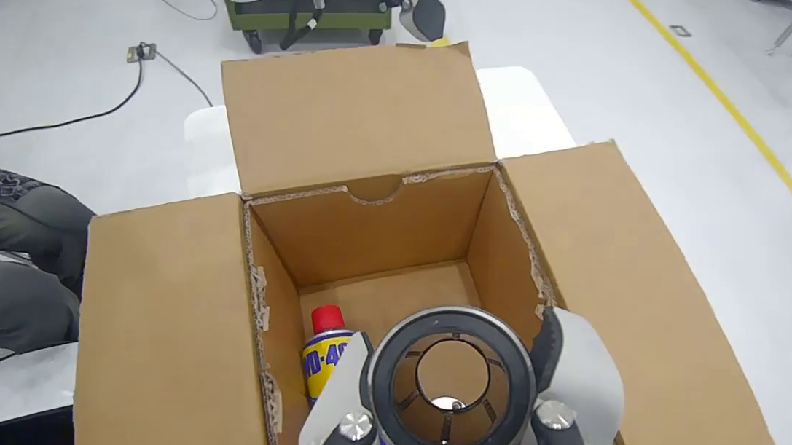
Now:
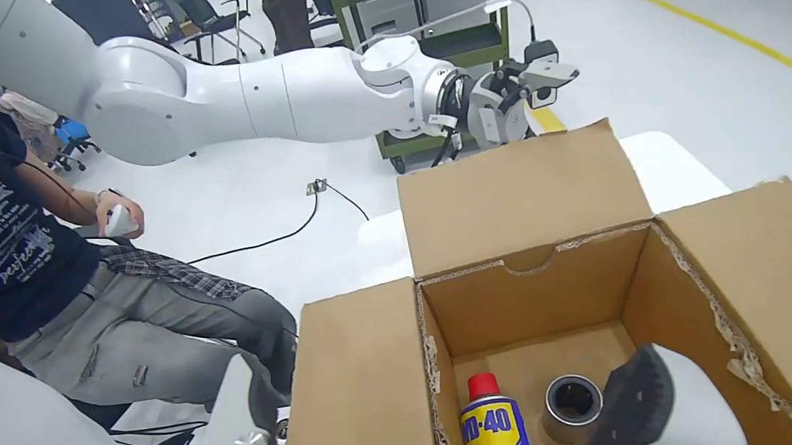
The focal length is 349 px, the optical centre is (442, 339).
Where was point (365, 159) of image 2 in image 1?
[209, 27]
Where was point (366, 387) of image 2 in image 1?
[176, 322]
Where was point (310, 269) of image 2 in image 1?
[132, 162]
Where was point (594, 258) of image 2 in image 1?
[440, 195]
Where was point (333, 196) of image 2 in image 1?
[164, 68]
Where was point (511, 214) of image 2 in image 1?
[357, 134]
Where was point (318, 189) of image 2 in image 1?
[143, 56]
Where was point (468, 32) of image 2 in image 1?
out of view
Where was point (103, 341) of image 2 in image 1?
out of view
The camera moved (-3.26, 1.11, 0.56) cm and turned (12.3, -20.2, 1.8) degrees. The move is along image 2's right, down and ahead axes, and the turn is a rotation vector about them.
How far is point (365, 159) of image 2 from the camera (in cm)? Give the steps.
Same point in image 1: (209, 27)
Lens distortion: too large to triangulate
Estimated depth ≈ 198.4 cm
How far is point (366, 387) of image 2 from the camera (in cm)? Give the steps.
Same point in image 1: (176, 322)
Lens distortion: too large to triangulate
Estimated depth ≈ 28.4 cm
